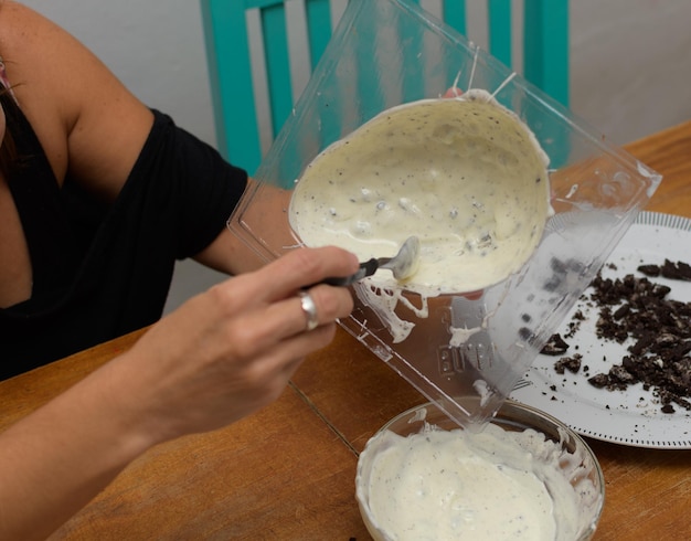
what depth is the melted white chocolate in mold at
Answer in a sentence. The camera is 0.859 m from the melted white chocolate in mold.
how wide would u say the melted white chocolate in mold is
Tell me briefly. 0.130 m or so.
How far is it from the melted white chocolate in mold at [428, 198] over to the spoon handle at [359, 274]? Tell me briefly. Somewhere around 0.114 m.
